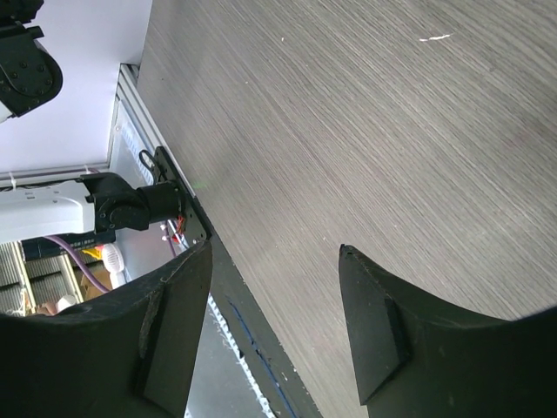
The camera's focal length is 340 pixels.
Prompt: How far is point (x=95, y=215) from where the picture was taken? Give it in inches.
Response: I'd say 18.3 in.

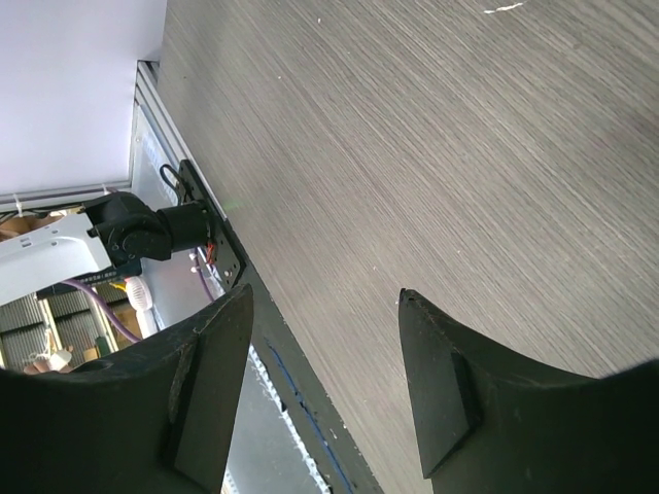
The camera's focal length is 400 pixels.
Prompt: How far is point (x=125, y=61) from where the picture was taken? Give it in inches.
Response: I'd say 25.5 in.

